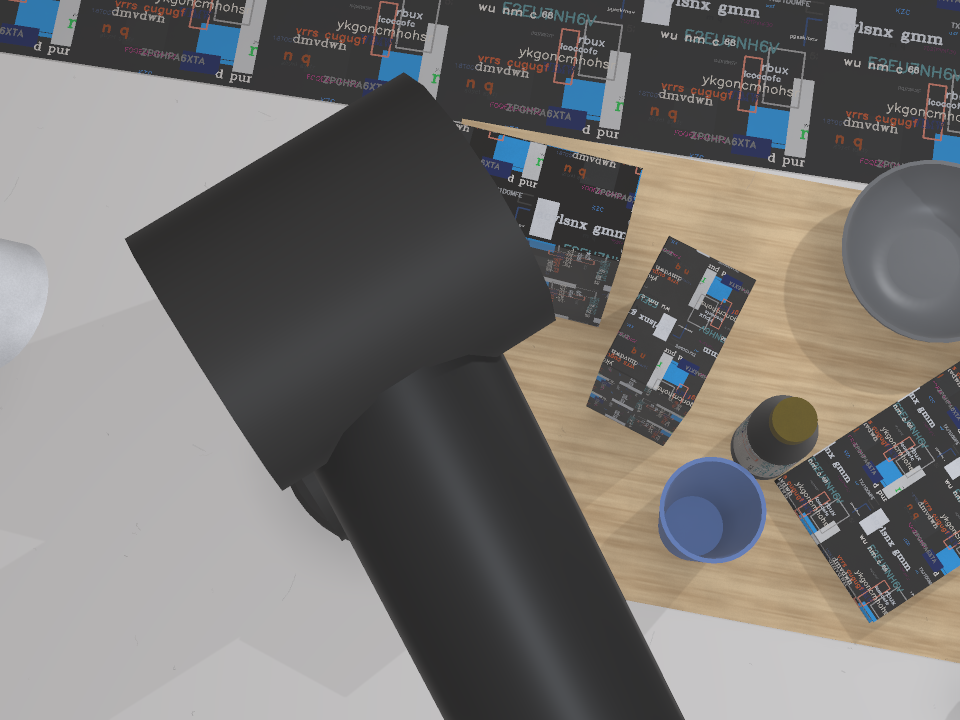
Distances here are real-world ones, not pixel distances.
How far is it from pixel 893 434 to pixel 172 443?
0.525 m

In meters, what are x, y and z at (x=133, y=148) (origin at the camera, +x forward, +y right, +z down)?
(1.261, -0.263, -0.161)

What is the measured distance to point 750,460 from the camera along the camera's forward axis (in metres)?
1.164

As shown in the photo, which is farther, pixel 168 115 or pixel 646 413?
pixel 168 115

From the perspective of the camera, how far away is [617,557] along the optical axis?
1199 millimetres

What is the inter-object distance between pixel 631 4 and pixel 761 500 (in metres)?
1.198

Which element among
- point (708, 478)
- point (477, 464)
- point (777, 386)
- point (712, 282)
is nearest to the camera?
point (477, 464)

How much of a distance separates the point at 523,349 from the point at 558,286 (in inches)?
3.77

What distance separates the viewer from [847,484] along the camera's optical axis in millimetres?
1196

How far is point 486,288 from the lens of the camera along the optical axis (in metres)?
0.575

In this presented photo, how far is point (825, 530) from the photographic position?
1.190 m

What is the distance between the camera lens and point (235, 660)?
1184 millimetres

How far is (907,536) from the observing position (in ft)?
3.900

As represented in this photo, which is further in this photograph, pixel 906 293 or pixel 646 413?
pixel 906 293

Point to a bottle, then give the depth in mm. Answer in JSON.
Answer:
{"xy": [775, 436], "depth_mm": 1099}

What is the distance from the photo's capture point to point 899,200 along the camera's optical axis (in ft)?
4.070

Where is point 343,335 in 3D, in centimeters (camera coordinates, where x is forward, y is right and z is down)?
(56.3, -4.6, -0.8)

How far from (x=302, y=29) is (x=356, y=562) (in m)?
1.122
